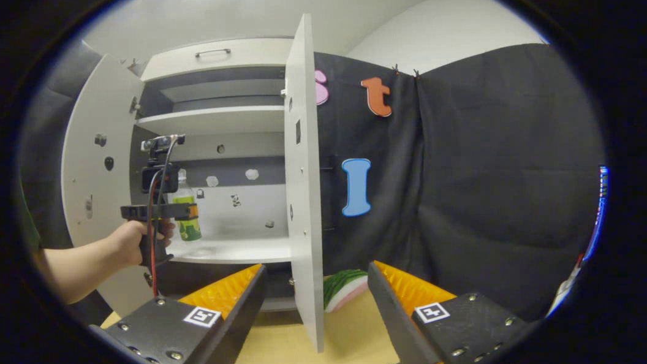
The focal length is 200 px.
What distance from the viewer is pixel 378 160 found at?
3.440ft

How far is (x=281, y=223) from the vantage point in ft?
2.644

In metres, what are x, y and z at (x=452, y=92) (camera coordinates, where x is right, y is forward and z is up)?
(0.773, 0.871, 0.606)

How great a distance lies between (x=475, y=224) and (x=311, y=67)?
1.058 metres

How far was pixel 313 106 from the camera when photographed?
26.7 centimetres

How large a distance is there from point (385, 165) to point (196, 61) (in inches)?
41.60

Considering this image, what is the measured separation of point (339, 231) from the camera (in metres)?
0.978

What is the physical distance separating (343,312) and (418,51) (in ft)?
6.377

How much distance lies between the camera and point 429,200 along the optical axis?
3.577ft

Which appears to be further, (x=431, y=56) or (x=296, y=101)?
(x=431, y=56)

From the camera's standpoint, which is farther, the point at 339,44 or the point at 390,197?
the point at 339,44

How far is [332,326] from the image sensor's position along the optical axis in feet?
1.967

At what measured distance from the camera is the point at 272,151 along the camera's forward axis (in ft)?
2.609

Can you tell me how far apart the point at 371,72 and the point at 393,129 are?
0.439 metres

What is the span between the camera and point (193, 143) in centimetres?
67.7

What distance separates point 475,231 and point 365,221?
62.7cm

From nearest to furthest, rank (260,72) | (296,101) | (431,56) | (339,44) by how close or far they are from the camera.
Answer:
(296,101), (260,72), (431,56), (339,44)

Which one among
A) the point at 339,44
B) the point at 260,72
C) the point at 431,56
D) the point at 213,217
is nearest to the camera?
the point at 260,72

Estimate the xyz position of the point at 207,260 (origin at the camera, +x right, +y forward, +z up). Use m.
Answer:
(-0.346, 0.475, -0.266)

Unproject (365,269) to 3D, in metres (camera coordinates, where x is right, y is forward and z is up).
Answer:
(0.254, 1.049, -0.584)

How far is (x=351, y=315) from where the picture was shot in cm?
67.0

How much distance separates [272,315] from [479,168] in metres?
1.236

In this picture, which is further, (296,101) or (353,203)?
(353,203)
